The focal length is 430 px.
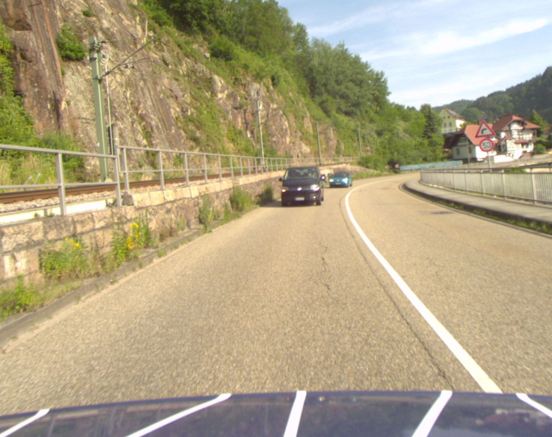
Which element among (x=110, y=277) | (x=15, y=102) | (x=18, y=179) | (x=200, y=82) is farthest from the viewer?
(x=200, y=82)

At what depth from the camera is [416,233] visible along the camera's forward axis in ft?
33.0

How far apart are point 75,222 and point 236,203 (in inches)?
385

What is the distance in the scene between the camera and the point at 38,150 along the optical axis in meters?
19.9

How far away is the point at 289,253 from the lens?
30.6 ft

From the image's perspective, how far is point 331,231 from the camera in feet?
36.2

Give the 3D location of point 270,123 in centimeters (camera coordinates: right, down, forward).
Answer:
(-55, -1262, 5626)

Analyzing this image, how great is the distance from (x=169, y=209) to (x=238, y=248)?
232 cm

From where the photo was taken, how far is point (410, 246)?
852 centimetres

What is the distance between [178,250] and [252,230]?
12.2 feet

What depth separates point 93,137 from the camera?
83.1ft

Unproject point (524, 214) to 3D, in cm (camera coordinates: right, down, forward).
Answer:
(661, -11, 1099)

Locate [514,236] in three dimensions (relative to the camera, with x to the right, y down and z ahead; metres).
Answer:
(5.24, 0.38, 9.15)

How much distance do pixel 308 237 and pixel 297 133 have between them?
5602 cm

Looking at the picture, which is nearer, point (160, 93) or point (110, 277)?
point (110, 277)

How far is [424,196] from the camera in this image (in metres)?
21.9

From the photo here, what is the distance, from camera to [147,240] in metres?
9.51

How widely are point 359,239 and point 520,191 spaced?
26.2ft

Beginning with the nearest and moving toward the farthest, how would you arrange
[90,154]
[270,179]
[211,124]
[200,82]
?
[90,154] → [270,179] → [211,124] → [200,82]

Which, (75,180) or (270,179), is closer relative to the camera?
(75,180)

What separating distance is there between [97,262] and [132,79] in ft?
91.1

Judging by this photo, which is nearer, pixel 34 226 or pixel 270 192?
pixel 34 226

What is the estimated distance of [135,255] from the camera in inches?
319
